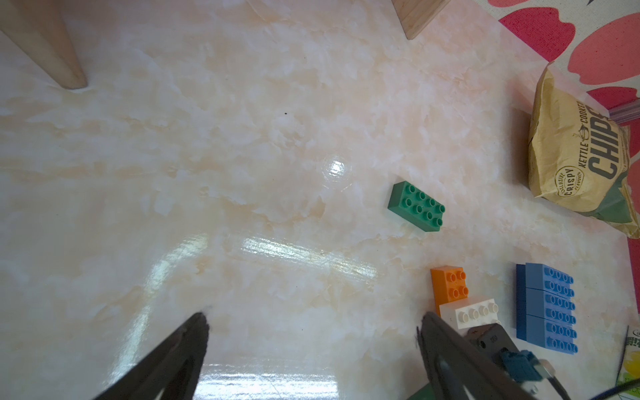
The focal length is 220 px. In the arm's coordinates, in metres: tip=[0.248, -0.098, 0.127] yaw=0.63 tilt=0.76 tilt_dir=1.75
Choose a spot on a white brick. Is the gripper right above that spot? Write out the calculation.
White brick: pixel (471, 311)
Spot straight below the gripper: (266, 282)
Error right in the image ≈ 0.211 m
Error up in the image ≈ -0.035 m
Image right, in the arm's axes = (cos(yaw), sin(yaw)) = (cos(0.63), sin(0.63)) = (0.808, 0.589)
Image up, in the arm's axes = (-sin(yaw), cos(yaw)) = (-0.589, 0.808)
Move = error right × image right + error up × image up = 0.211 × (0.808, 0.589) + (-0.035) × (-0.589, 0.808) = (0.191, 0.096) m
Goal = tip + move = (0.248, -0.098) + (0.191, 0.096) = (0.439, -0.002) m
Distance to move = √(0.191² + 0.096²) = 0.214 m
Lined up (within 0.02 m)? 0.214 ≥ 0.02, so no
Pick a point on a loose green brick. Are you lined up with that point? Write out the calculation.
Loose green brick: pixel (415, 205)
Spot straight below the gripper: (266, 282)
Error right in the image ≈ 0.161 m
Error up in the image ≈ 0.071 m
Image right, in the arm's axes = (cos(yaw), sin(yaw)) = (cos(0.63), sin(0.63)) = (0.808, 0.589)
Image up, in the arm's axes = (-sin(yaw), cos(yaw)) = (-0.589, 0.808)
Move = error right × image right + error up × image up = 0.161 × (0.808, 0.589) + 0.071 × (-0.589, 0.808) = (0.088, 0.152) m
Goal = tip + move = (0.248, -0.098) + (0.088, 0.152) = (0.336, 0.054) m
Distance to move = √(0.088² + 0.152²) = 0.176 m
Lined up (within 0.02 m)? 0.176 ≥ 0.02, so no
